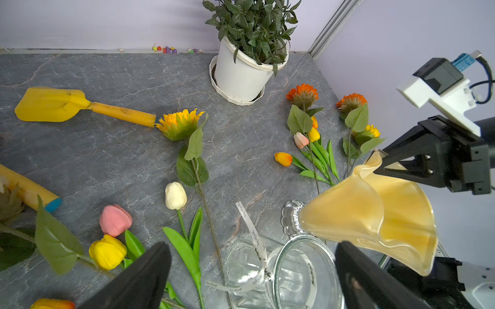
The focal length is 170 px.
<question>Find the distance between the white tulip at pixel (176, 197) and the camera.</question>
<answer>Maybe 0.298 m.</answer>
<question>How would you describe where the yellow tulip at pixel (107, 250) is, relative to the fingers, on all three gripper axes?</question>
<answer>It needs 0.195 m left, 0.132 m down and 0.093 m forward.</answer>
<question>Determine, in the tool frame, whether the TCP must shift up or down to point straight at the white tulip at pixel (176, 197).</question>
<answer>In the tool frame, the vertical direction toward the white tulip at pixel (176, 197) is down.</answer>
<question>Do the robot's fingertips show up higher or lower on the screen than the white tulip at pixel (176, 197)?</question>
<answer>In the shot, the robot's fingertips appear lower than the white tulip at pixel (176, 197).</answer>
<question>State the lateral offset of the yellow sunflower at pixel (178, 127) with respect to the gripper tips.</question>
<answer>0.134 m left to line up with the yellow sunflower at pixel (178, 127).</answer>
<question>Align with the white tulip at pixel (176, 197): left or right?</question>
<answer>I'm going with left.</answer>
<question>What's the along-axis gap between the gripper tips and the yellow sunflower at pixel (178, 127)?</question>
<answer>Approximately 0.249 m.</answer>
